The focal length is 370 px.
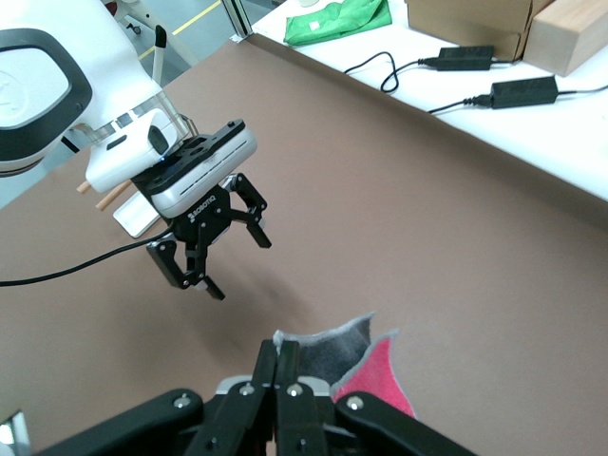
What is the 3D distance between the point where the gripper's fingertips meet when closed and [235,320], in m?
0.48

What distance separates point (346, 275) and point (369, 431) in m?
0.51

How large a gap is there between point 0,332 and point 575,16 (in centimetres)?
127.4

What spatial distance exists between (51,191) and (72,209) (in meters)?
0.12

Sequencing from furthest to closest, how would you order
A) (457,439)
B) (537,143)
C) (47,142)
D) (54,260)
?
(54,260)
(537,143)
(457,439)
(47,142)

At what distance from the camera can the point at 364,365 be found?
29.1cm

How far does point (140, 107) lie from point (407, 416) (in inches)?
14.36

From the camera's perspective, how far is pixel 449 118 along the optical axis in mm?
737

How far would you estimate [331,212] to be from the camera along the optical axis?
2.251 ft

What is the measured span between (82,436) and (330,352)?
17.5cm

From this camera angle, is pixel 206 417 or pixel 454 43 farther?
pixel 454 43

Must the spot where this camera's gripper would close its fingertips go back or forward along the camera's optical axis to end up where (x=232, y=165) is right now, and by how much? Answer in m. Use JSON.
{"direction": "forward", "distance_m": 0.217}

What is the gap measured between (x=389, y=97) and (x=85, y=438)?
831 mm

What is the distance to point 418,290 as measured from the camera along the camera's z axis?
56.5 cm

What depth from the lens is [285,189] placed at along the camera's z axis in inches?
29.38

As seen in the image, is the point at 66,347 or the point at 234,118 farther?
the point at 234,118

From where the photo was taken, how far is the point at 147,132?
346 millimetres

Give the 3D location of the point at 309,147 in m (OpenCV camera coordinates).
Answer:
(0.006, -0.176, 0.792)

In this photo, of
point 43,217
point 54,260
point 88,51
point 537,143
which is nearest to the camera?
point 88,51

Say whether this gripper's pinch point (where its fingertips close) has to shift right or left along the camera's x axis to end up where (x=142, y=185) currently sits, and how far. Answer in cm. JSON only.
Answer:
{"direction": "left", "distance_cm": 15.1}

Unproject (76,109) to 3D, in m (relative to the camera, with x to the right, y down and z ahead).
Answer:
(-0.196, -0.102, 0.311)

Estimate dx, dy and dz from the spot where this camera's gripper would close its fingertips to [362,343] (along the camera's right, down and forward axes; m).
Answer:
(0.053, 0.027, 0.116)

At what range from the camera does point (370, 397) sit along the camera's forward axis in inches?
4.35

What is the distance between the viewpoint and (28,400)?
644mm

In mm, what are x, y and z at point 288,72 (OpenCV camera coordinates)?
(-47, -410, 958)

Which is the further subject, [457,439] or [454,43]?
[454,43]

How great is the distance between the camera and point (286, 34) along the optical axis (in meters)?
1.02
